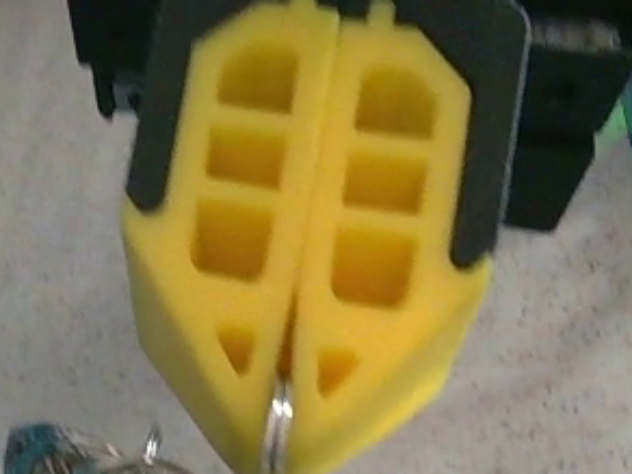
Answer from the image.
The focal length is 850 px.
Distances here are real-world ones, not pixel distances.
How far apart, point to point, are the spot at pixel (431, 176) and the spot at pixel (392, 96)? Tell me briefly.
Somewhere around 1.5 centimetres.
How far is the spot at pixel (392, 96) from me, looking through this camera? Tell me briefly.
Looks like 12.2 centimetres.
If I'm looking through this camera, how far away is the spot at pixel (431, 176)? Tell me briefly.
11.5 centimetres.
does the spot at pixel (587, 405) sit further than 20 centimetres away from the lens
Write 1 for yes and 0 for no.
1
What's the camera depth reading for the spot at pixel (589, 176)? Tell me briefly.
The spot at pixel (589, 176) sits about 48.3 centimetres away.
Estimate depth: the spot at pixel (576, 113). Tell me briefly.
I'd estimate 16.1 centimetres.
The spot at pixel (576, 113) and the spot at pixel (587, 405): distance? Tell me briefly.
approx 28.1 centimetres
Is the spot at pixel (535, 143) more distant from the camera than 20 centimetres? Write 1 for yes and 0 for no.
0
